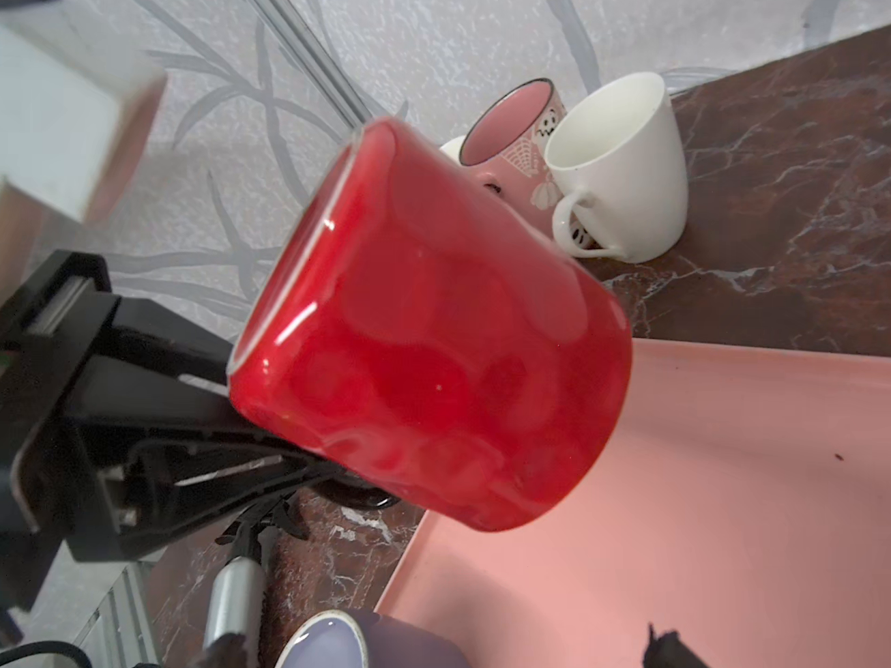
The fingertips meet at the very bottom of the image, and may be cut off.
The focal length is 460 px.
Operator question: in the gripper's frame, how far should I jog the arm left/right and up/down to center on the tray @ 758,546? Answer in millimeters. 155 right, 73 down
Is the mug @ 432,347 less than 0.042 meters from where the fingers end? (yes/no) No.
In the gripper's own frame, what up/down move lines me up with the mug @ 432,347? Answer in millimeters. 50 up
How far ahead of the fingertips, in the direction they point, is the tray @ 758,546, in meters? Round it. 0.10
